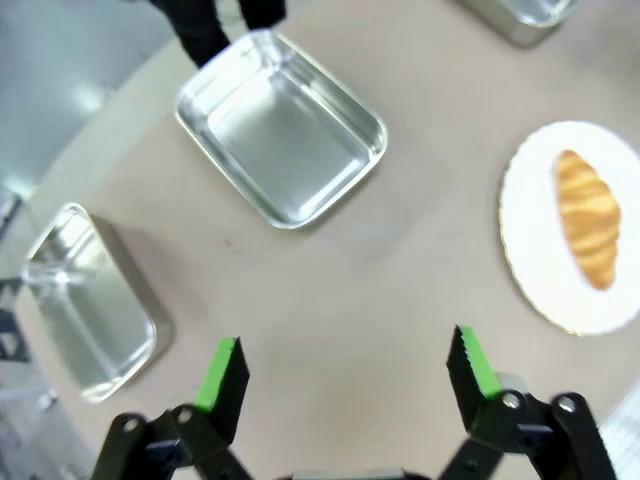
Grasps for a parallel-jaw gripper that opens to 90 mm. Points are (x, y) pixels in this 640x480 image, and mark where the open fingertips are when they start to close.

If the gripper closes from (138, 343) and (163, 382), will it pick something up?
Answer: Yes

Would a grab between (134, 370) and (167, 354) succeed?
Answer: No

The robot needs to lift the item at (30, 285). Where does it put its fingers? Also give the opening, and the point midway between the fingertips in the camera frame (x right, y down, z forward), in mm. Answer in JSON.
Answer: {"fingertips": [[120, 283], [145, 255]], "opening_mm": 42, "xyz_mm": [-187, 25, 330]}

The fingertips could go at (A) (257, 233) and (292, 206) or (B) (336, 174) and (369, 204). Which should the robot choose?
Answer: B

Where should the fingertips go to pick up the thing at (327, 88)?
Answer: [[197, 176], [233, 136]]

